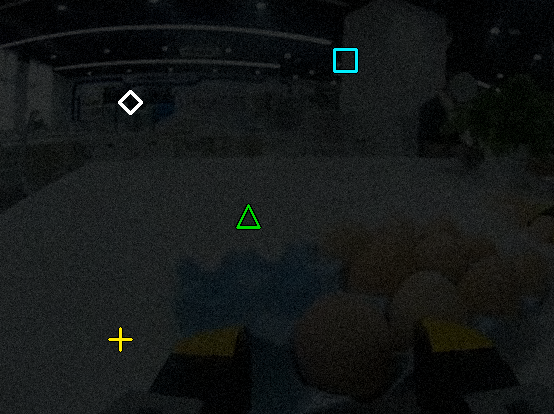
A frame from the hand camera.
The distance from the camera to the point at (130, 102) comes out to 16 ft.
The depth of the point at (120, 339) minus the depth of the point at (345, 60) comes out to -12 ft.
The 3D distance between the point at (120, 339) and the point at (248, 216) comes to 1 ft.
